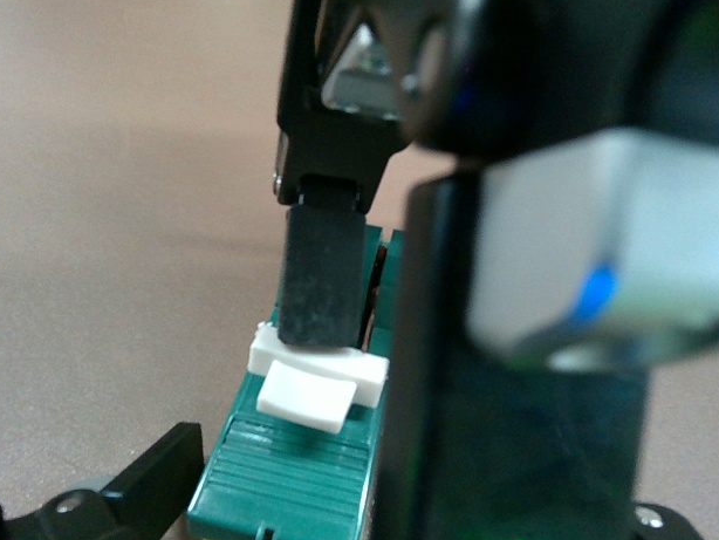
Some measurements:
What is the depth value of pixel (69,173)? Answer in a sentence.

Pixel (69,173) sits about 249 mm away.

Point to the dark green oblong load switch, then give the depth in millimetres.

(286,469), 118 mm

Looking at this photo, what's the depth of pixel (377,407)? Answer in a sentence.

It's about 130 mm away.

